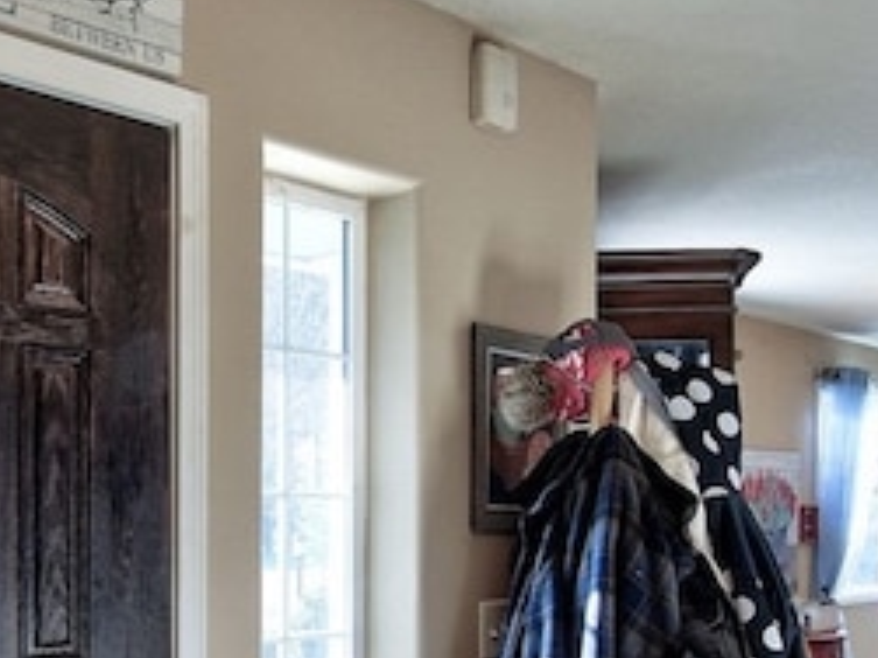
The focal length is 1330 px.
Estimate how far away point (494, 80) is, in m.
2.76
